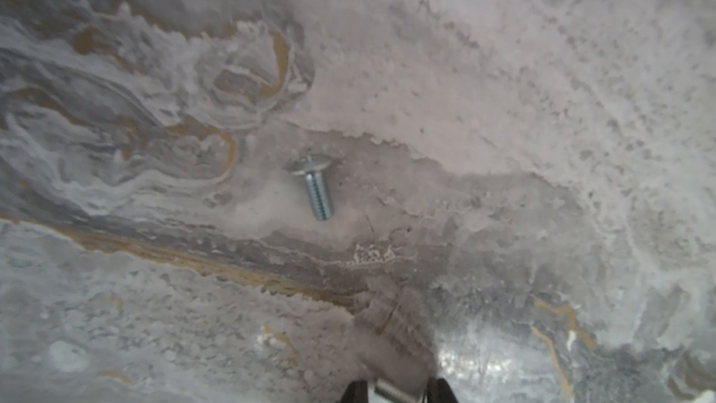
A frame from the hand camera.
What's the lateral misalignment of the screw at pixel (310, 166) relative to the jaws in mm?
Answer: Left 23 mm.
What's the approach-axis offset to the screw at pixel (310, 166) from the fingertips in mm?
Answer: 13 mm.
